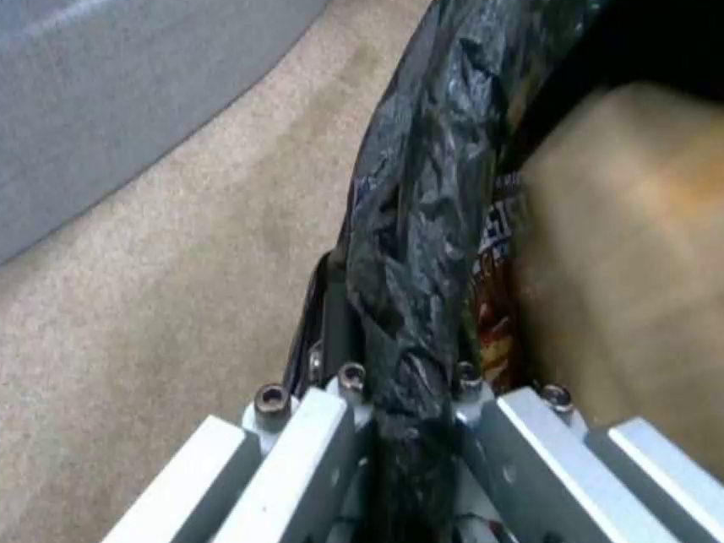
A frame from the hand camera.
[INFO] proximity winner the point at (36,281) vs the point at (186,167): point at (36,281)
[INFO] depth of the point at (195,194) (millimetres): 518
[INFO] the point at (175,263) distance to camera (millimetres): 473
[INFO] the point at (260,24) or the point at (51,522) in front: point at (51,522)
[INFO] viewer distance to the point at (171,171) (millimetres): 525
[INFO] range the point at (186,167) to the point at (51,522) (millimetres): 329
